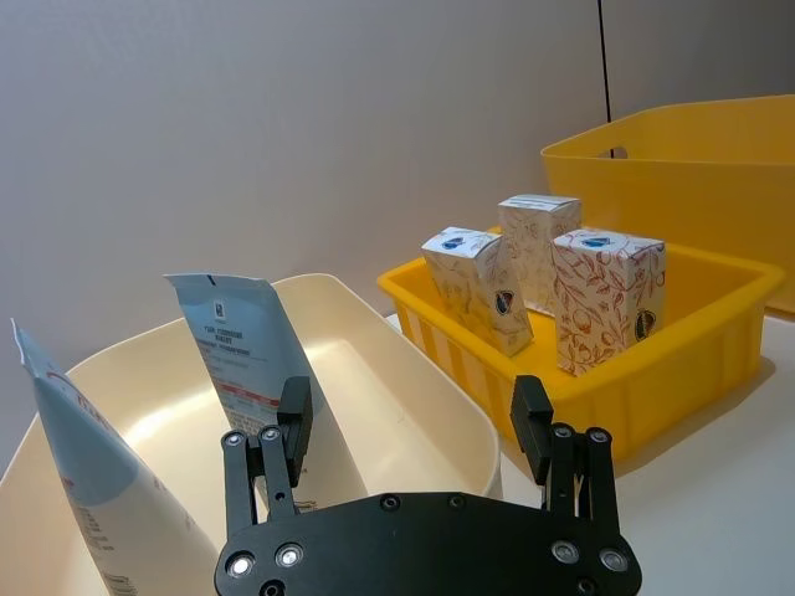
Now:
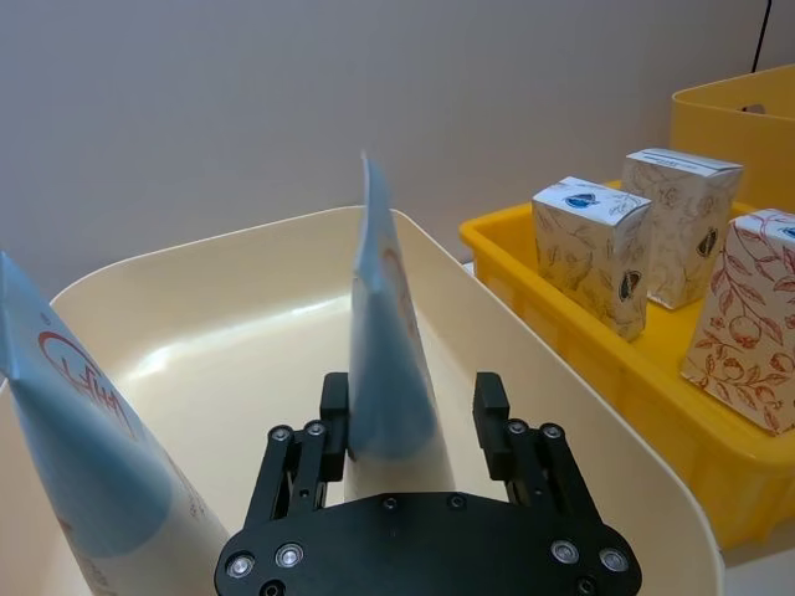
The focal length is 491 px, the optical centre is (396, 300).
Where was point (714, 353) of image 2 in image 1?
[571, 342]
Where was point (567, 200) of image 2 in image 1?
[443, 245]
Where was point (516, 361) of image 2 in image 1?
[410, 370]
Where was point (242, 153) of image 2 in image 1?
[197, 248]
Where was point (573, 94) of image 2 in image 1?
[460, 162]
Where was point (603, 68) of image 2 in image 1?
[480, 139]
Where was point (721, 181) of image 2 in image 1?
[563, 213]
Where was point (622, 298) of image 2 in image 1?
[501, 313]
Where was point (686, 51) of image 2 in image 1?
[546, 116]
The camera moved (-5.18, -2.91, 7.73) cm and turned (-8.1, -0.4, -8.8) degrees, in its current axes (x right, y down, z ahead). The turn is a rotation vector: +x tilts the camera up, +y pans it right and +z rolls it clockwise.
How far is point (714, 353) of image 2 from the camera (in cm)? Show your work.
In image 1: (571, 342)
Lens distortion: small
Corrected for the turn = (571, 342) rotated by (8.1, 0.4, 8.8) degrees = (571, 299)
Shift in x = 571 - 714 = -143 px
Pixels from centre = 571 - 396 = 175 px
Depth = (focal length * move right - pixels from centre * move ahead) / shift = (491 * (-5.18) - 175 * 7.73) / (-143) = (-2543.38 - 1352.75) / (-143) = -3896.13 / (-143) = 27.2 cm
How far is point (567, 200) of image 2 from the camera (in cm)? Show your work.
In image 1: (443, 245)
Lens distortion: small
Corrected for the turn = (443, 245) rotated by (8.1, 0.4, 8.8) degrees = (461, 182)
Shift in x = 461 - 567 = -106 px
Pixels from centre = 461 - 396 = 65 px
Depth = (focal length * move right - pixels from centre * move ahead) / shift = (491 * (-5.18) - 65 * 7.73) / (-106) = (-2543.38 - 502.45) / (-106) = -3045.83 / (-106) = 28.7 cm
